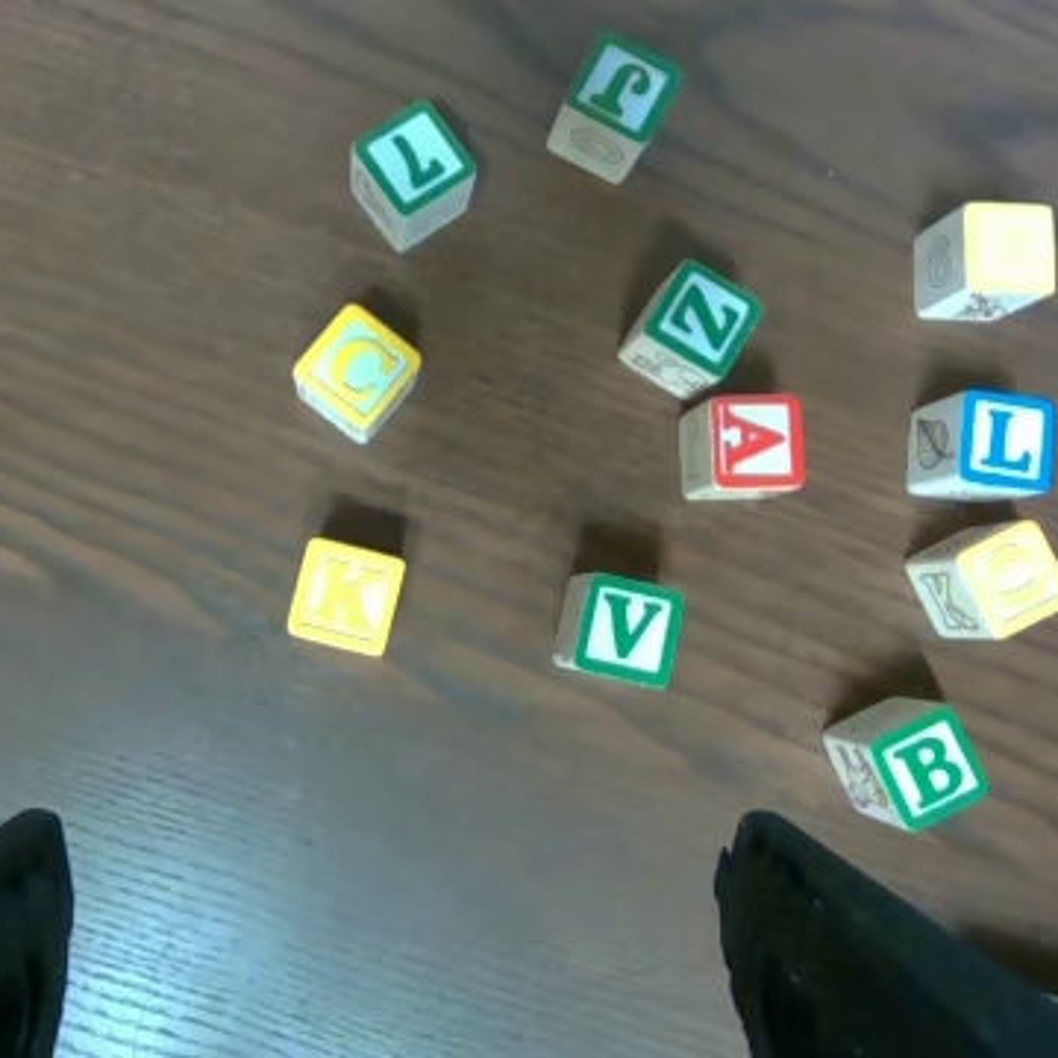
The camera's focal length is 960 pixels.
Question: If you counted objects on each side of the photo's vertical midline, which side's count, right or left, would include the yellow-faced cube @ (360, 368)?
Answer: Left

Question: Should a rope on the yellow-faced cube @ (360, 368) be pulled leftwards to centre it in the frame?
Answer: No

